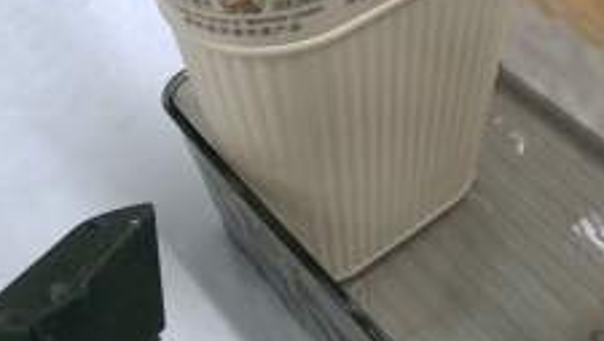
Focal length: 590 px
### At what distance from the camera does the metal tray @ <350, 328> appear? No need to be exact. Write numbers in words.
one hundred thirty-six millimetres

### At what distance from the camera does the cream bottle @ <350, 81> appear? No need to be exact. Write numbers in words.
one hundred thirty-six millimetres

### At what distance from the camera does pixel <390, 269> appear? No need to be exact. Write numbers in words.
two hundred sixteen millimetres

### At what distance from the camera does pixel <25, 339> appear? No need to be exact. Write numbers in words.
sixty-three millimetres

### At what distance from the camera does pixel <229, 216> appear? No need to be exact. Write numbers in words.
one hundred ninety-nine millimetres

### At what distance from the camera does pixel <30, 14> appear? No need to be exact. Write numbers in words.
three hundred thirty-four millimetres

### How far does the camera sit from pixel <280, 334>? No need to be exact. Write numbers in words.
two hundred eight millimetres

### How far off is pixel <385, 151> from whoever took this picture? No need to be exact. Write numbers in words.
one hundred sixty-seven millimetres

